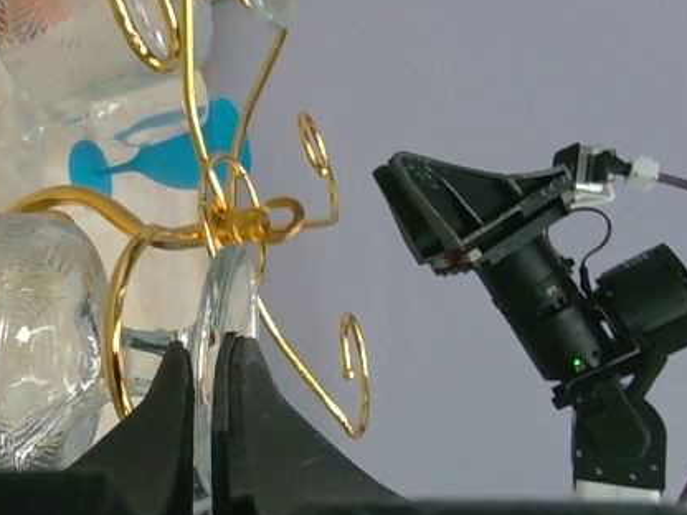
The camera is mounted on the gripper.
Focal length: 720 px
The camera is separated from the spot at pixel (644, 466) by 53 centimeters.
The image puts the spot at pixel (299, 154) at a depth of 102 centimeters.
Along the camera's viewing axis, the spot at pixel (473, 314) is 93 centimeters out.
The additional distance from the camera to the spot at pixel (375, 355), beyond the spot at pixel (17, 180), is 35 centimeters.
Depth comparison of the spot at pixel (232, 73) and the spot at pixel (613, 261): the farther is the spot at pixel (232, 73).
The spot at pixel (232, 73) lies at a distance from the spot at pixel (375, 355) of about 47 centimeters.
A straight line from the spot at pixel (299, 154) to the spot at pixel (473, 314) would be 32 centimeters long.
